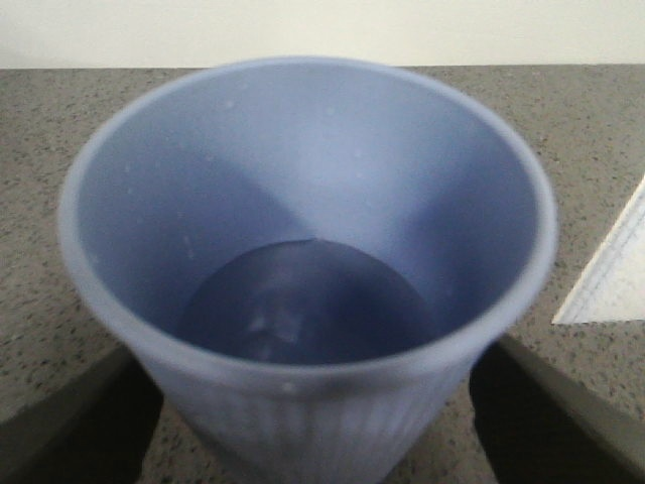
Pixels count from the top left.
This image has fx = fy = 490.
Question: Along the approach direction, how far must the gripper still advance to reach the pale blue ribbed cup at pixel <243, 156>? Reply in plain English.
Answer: It's 15 millimetres.

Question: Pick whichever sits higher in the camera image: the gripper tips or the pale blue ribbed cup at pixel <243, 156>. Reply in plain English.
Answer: The pale blue ribbed cup at pixel <243, 156> is higher in the camera image.

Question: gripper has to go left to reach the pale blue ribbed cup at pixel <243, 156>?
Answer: yes

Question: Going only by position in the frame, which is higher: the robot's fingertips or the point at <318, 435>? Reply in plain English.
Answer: In the frame, the robot's fingertips appear higher than the point at <318, 435>.

